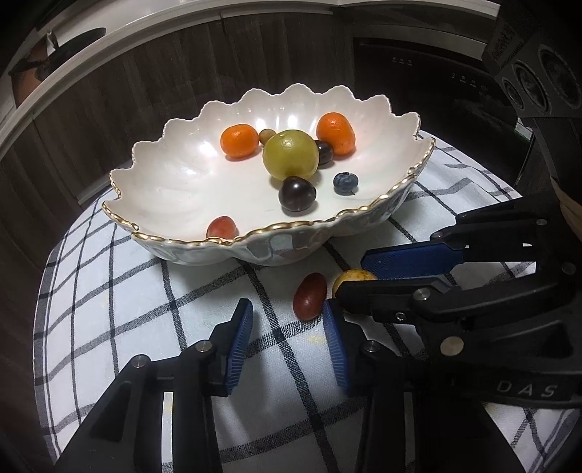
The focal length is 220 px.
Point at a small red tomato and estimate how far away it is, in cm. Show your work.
Location: (223, 227)
Endpoints: (208, 226), (236, 228)
Span in pixels = sqrt((236 - 208)^2 + (228 - 226)^2) = 28 px
Actual span: about 2.0 cm
Depth = focal length * actual span / span in pixels = 220 * 2.0 / 28 = 15.7 cm
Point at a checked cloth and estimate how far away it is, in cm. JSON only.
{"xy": [112, 302], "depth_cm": 14.2}
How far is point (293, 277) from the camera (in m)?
0.15
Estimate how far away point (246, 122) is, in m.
0.26
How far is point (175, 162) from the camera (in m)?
0.22
